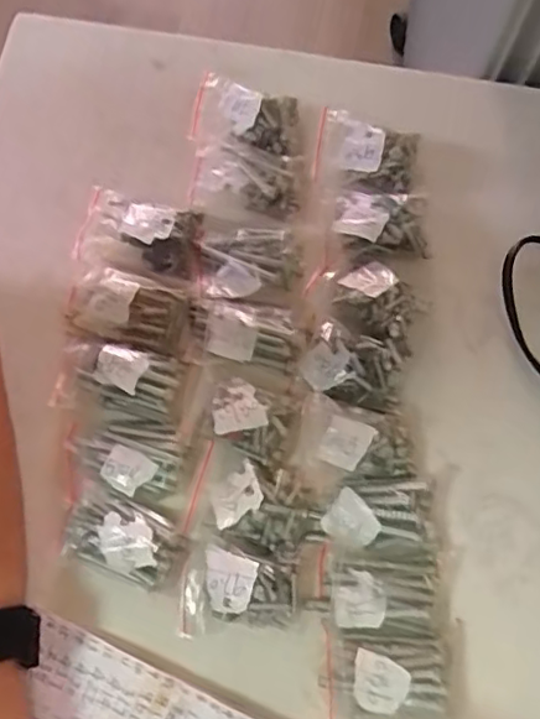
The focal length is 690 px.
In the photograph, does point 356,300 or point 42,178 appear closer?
point 356,300

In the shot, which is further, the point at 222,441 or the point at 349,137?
the point at 349,137

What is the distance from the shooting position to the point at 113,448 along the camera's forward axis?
0.352 metres

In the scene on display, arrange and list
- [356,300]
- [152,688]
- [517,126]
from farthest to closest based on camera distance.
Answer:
[517,126], [356,300], [152,688]

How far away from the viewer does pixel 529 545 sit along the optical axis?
351mm

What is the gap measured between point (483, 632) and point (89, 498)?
20.5 centimetres

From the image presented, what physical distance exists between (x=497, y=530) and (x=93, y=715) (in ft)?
0.701

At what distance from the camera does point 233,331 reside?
367mm

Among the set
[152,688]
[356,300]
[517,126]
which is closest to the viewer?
[152,688]

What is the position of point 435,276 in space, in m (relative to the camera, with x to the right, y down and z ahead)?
(0.092, -0.046, 0.384)

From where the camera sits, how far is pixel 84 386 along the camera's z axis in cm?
36.2

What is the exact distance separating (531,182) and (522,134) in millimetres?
32

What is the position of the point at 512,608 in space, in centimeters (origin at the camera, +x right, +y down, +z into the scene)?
(12.1, 12.4, 34.3)

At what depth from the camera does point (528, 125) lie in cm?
41.2

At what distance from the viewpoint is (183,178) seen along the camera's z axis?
403 millimetres

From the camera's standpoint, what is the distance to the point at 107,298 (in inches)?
14.45

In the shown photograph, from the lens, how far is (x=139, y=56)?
0.432 m

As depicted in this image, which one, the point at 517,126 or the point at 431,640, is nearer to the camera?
the point at 431,640

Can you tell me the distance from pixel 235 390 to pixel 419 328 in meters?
0.105

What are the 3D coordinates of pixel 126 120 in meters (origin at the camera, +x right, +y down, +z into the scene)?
(-0.087, -0.146, 0.422)

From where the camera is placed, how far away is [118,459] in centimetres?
34.9

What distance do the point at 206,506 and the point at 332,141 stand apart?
0.706 ft

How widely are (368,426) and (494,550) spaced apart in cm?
9.1
